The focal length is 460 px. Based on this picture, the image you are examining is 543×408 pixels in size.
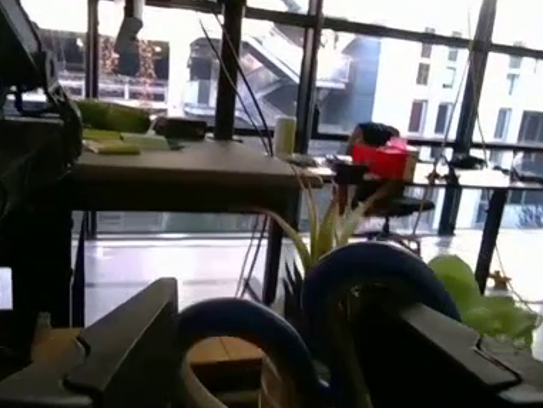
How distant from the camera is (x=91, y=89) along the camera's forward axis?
2951 millimetres

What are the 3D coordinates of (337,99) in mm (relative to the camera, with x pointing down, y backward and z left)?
(-784, -3580, -479)

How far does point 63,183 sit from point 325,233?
409 mm

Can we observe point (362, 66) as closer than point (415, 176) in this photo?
No

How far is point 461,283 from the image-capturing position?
0.248m

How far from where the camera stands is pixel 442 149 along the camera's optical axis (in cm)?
400.4

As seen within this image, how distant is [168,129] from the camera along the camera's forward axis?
1006 millimetres

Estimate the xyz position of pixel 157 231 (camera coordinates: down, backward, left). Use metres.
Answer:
(0.210, -3.431, 0.864)

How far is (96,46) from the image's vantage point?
9.486 ft

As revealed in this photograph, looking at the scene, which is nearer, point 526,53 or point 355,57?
point 355,57

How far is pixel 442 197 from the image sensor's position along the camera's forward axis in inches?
158.39

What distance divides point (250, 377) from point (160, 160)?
0.372m

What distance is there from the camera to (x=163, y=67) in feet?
10.178

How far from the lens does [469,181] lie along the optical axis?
2.361 meters

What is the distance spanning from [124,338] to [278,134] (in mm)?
2500

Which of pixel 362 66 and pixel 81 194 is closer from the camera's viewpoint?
pixel 81 194

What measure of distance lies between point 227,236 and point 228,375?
128.33 inches
